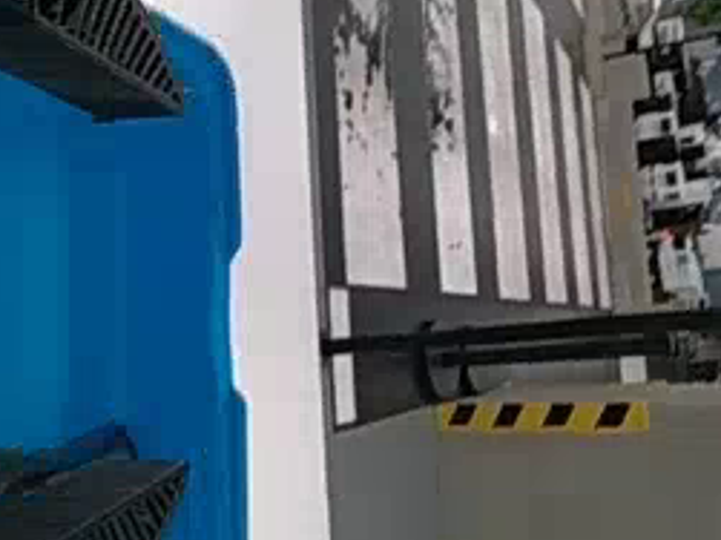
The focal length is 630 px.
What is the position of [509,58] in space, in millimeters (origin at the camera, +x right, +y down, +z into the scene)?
(914, -1288, 3762)

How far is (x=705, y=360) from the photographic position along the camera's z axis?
6231 millimetres

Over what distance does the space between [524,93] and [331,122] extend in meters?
2.35

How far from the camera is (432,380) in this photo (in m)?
2.37

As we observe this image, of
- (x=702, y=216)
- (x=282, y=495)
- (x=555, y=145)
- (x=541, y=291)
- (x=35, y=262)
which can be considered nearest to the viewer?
(x=35, y=262)

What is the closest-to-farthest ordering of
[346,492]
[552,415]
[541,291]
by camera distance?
1. [346,492]
2. [552,415]
3. [541,291]

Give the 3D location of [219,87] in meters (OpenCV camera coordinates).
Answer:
(-0.082, -0.107, 0.375)

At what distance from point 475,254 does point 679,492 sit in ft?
4.59

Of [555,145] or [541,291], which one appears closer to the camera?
[541,291]

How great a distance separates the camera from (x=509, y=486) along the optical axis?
222.6 cm

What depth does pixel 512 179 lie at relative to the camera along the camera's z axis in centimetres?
354.9

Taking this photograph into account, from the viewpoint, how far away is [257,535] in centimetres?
46.2

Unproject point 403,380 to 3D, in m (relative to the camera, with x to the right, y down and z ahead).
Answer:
(0.158, 0.397, 2.229)

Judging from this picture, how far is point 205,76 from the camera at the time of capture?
0.37 metres

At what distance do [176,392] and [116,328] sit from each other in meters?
0.05

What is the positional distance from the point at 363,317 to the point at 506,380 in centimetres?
129.4

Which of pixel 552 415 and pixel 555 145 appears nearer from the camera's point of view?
pixel 552 415

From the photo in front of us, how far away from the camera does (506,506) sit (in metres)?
2.23

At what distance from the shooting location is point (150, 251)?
1.232 feet

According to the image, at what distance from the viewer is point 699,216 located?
21.527 ft

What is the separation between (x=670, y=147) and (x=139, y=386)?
743.3cm

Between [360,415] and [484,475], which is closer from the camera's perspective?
[360,415]

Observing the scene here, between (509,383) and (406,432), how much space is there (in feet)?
3.32
